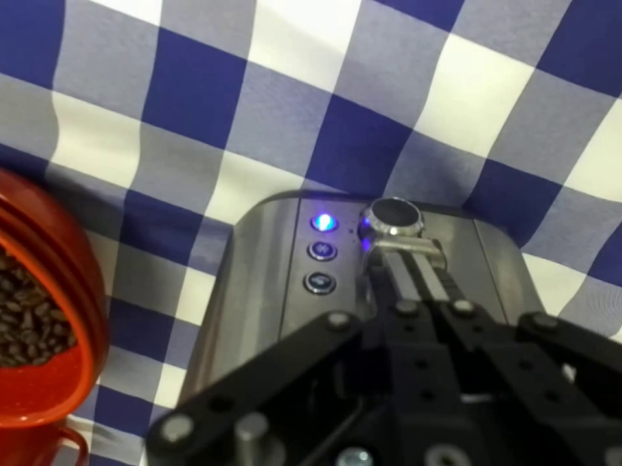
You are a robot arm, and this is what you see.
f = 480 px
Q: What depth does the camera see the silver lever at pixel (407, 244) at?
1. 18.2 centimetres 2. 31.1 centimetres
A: 1
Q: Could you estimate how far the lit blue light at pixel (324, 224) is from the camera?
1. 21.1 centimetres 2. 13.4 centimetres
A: 1
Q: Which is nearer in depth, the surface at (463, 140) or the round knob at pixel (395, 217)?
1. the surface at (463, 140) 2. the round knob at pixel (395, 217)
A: 2
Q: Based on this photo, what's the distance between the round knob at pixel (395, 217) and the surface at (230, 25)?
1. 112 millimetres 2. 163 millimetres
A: 1
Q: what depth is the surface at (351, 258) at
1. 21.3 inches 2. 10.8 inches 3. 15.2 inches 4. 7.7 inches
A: 4
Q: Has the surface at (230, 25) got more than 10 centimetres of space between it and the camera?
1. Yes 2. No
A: 1
